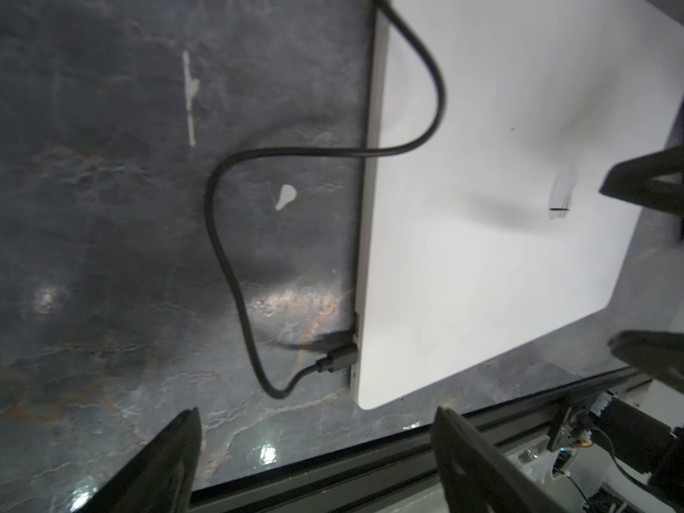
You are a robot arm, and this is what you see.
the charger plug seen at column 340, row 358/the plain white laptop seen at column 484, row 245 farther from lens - The plain white laptop.
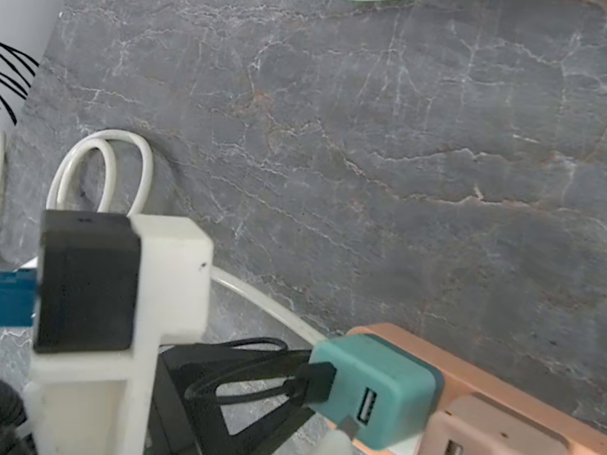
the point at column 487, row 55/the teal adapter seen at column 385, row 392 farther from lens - The point at column 487, row 55.
